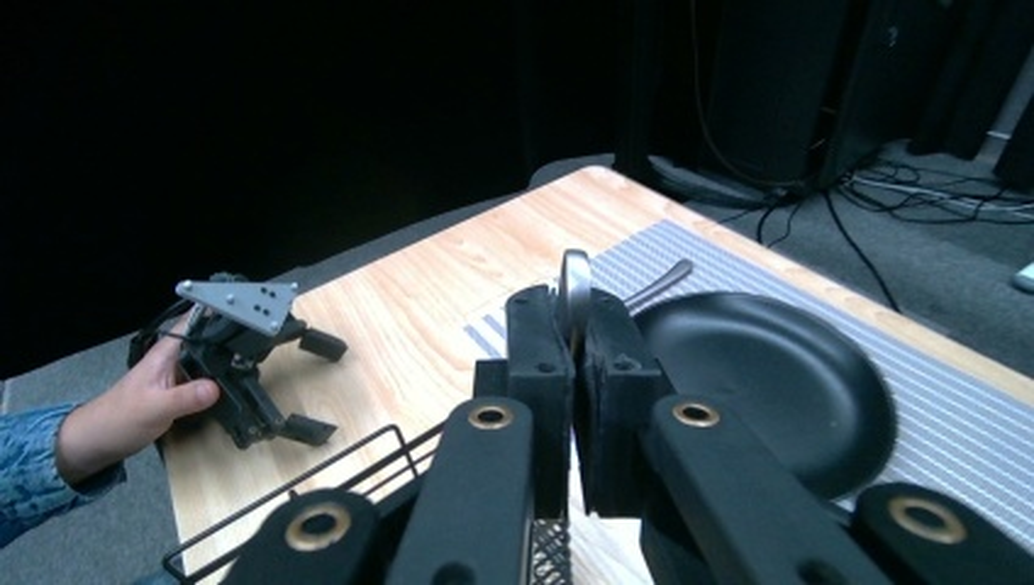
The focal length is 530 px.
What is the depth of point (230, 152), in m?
1.06
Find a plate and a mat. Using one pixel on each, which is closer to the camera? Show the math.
Plate: at (779, 376), depth: about 43.0 cm
Mat: at (976, 439), depth: about 38.2 cm
Depths: 38.2 < 43.0
Closer: mat
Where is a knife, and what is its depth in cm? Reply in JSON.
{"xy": [659, 283], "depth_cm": 53.3}
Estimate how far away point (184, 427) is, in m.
0.46
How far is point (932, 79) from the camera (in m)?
1.73
